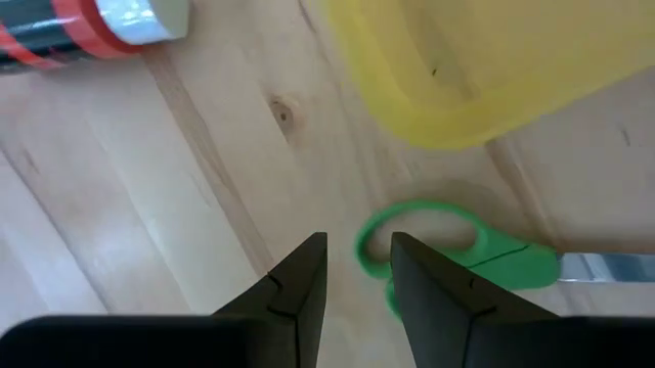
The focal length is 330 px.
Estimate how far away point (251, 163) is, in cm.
15.0
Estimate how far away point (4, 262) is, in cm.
19.1
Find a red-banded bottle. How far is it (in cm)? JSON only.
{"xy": [93, 26], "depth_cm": 12.2}
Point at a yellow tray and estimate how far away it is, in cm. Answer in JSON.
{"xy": [481, 61], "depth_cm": 12.5}
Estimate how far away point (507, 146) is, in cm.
12.8
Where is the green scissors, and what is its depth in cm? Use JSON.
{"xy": [512, 264], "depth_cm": 13.1}
